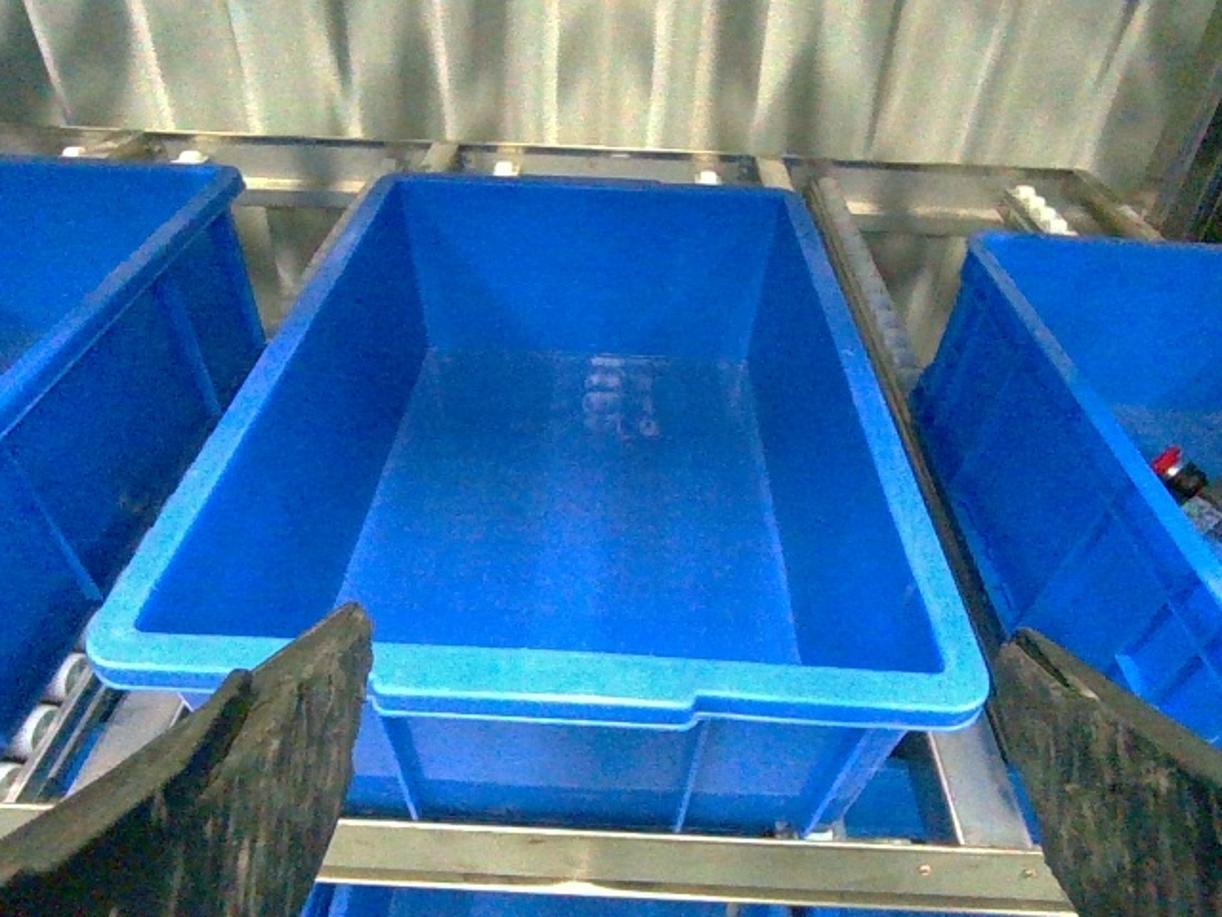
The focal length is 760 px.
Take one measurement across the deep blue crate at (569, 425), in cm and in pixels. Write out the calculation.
Real span: about 34.7 cm
Edge pixels: (186, 484), (926, 519)
Span in the image = sqrt((926 - 186)^2 + (519 - 484)^2) = 741 px
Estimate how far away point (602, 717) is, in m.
0.282
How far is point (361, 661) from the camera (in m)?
0.098
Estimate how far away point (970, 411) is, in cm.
57.9
